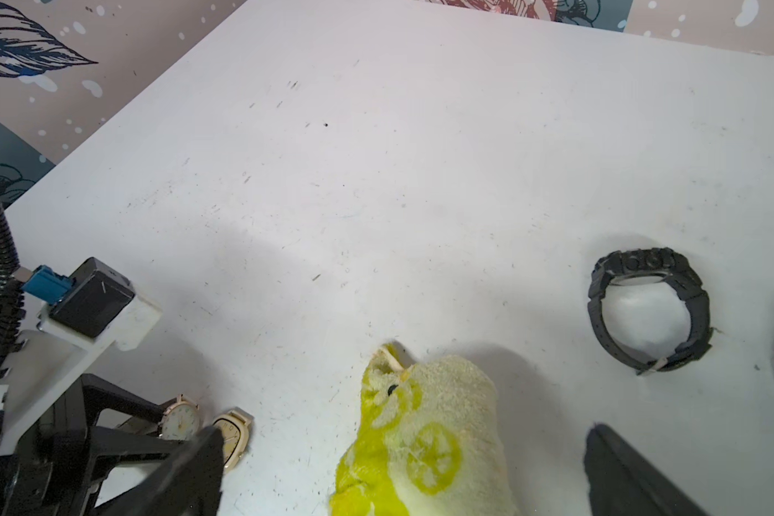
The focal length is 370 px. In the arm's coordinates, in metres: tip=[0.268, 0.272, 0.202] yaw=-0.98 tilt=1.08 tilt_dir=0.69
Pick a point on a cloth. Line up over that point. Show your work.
Cloth: pixel (422, 457)
Going straight down, the gripper lands at: (445, 476)
Error right in the picture ~ -0.012 m
Error up in the picture ~ 0.008 m
Picture right, in the arm's axes = (cos(yaw), sin(yaw)) = (cos(-0.98), sin(-0.98)) = (0.557, -0.830)
Picture up, in the arm's axes = (-sin(yaw), cos(yaw)) = (0.830, 0.557)
Move = error right * picture right + error up * picture up = -0.012 * (0.557, -0.830) + 0.008 * (0.830, 0.557) = (0.000, 0.014) m
Target = tip + move = (0.268, 0.272) + (0.000, 0.014) = (0.268, 0.286) m
Distance to move = sqrt(0.000**2 + 0.014**2) = 0.014 m
Already lined up (within 0.02 m)? 0.014 < 0.02, so yes
